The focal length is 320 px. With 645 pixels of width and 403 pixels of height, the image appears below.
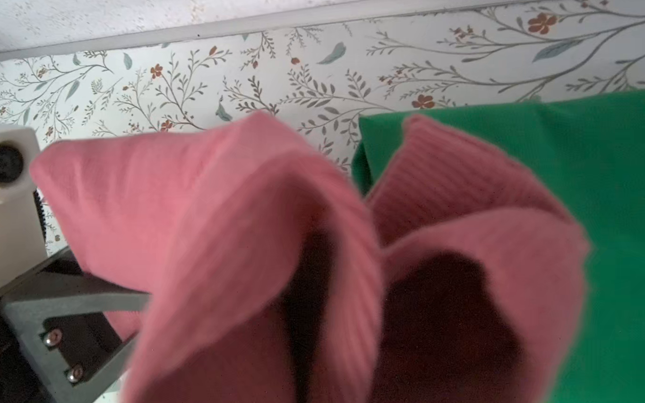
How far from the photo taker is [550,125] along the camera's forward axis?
0.681 ft

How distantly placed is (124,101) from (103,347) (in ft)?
1.00

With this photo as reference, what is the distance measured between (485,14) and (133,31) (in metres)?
0.40

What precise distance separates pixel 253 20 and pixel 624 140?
319 millimetres

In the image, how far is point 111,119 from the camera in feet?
1.18

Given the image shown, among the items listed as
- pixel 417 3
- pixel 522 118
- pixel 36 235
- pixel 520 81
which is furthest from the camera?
pixel 417 3

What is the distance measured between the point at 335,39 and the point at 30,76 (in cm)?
48.0

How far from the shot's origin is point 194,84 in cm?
33.3

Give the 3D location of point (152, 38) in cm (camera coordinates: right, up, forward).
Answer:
(-21.5, 19.4, 37.0)

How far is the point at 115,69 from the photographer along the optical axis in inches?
14.74

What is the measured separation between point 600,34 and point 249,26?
0.29 metres

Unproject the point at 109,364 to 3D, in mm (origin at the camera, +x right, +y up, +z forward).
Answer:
(-109, -78, 151)

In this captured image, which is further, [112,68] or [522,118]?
[112,68]

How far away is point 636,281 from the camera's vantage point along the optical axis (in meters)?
0.18

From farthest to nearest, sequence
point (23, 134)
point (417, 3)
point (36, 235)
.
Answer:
point (417, 3) > point (36, 235) > point (23, 134)

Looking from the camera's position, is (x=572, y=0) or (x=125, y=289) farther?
(x=572, y=0)

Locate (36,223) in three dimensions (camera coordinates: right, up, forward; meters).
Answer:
(-0.158, -0.012, 0.155)

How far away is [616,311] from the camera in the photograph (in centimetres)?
18.4

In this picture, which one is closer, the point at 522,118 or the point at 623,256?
the point at 623,256

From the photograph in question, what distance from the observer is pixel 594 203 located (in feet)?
0.64

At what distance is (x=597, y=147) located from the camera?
200 millimetres

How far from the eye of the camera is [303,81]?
0.970 ft

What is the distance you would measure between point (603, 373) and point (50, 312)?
0.27 metres
